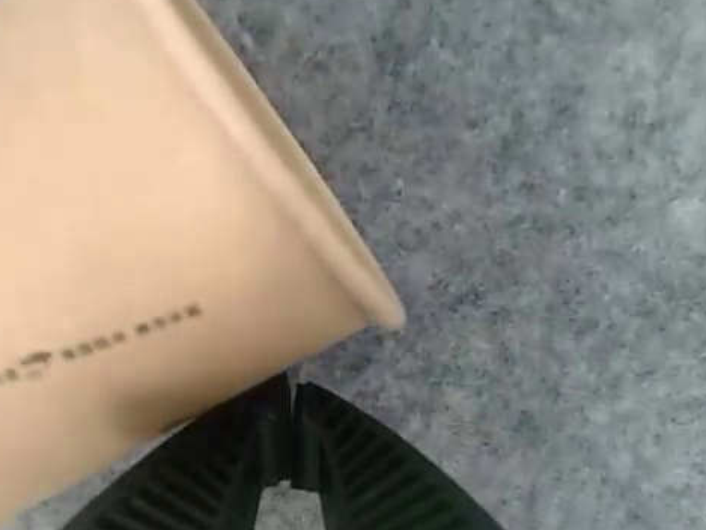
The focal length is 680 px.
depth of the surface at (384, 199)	14.6 cm
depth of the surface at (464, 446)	14.7 cm
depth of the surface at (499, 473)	14.8 cm
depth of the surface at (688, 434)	15.1 cm
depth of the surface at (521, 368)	14.8 cm
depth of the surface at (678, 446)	15.1 cm
